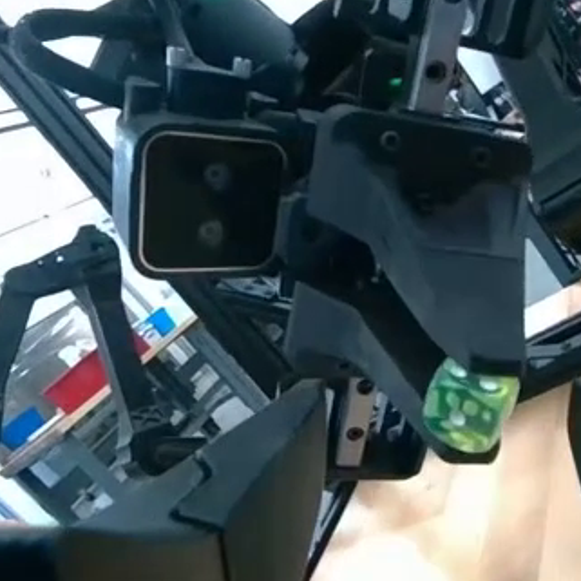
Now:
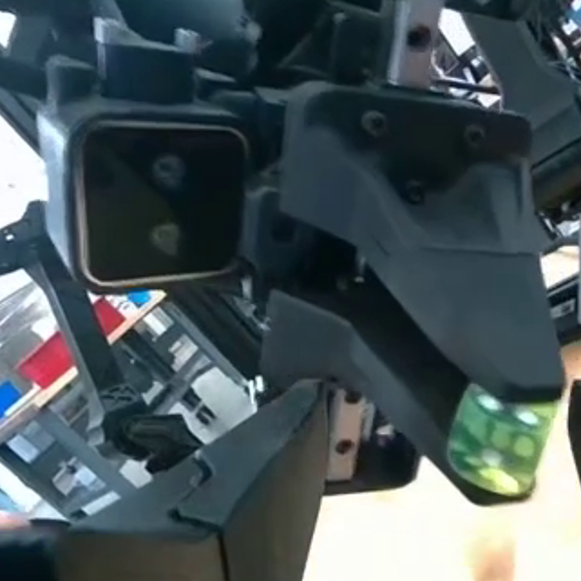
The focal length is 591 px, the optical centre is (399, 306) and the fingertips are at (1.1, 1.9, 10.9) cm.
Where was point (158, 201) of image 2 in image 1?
[206, 202]
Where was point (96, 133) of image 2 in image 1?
[159, 140]
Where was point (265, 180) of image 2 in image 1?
[298, 187]
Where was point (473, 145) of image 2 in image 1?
[479, 165]
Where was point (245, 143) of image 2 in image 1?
[284, 156]
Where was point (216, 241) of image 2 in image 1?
[253, 238]
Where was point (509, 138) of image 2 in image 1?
[511, 160]
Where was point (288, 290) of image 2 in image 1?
[311, 283]
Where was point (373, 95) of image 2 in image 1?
[391, 117]
